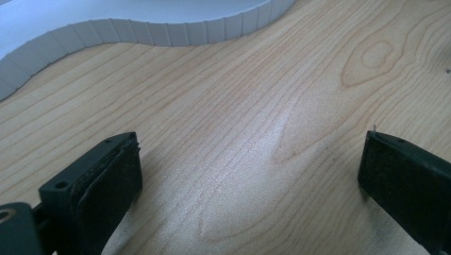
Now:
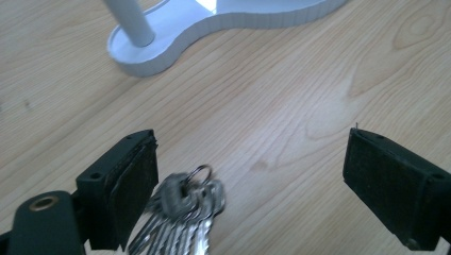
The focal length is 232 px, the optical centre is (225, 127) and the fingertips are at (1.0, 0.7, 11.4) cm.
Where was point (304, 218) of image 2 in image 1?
out of view
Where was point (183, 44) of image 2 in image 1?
[33, 63]
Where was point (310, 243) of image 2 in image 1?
out of view
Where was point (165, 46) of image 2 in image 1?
out of view
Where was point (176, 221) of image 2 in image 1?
out of view
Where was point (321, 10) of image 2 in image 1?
[246, 23]
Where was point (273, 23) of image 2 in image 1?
[177, 39]
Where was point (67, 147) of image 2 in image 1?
out of view
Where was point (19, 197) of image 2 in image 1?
out of view
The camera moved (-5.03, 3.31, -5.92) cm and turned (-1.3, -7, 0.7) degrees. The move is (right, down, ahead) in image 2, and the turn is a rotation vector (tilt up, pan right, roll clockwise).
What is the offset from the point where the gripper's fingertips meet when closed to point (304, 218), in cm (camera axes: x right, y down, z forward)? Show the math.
In image 1: out of view, so can't triangulate
Depth by eye ≈ 12.7 cm
Right of the camera = (x - centre x) · depth / focal length = (304 - 225) · 12.7 / 232 = 4.3 cm
Down from the camera = (y - centre y) · depth / focal length = (218 - 127) · 12.7 / 232 = 5.0 cm
Offset = (right, down, depth) - fingertips = (4.3, 5.0, 12.7) - (1.0, 0.7, 11.4) = (3.3, 4.3, 1.3) cm
Between the fingers? no
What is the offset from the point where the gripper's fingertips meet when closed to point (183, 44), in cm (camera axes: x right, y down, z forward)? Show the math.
In image 1: (33, 63)
Lens distortion: small
With the camera's turn undone = (33, 63) rotated by (1.3, 7, -0.7) degrees = (75, 65)
Disparity in x = 75 - 183 = -108 px
Pixels from centre = 75 - 225 = -150 px
Depth = (focal length · move right - pixels from centre · move ahead) / disparity = (232 · (-5.03) - (-150) · (-5.92)) / (-108) = (-1166.96 - 888) / (-108) = -2054.96 / (-108) = 19.0 cm
Right of the camera = (x - centre x) · depth / focal length = (183 - 225) · 19.0 / 232 = -3.4 cm
Down from the camera = (y - centre y) · depth / focal length = (44 - 127) · 19.0 / 232 = -6.8 cm
Offset = (right, down, depth) - fingertips = (-3.4, -6.8, 19.0) - (1.0, 0.7, 11.4) = (-4.4, -7.5, 7.6) cm
Between the fingers? no
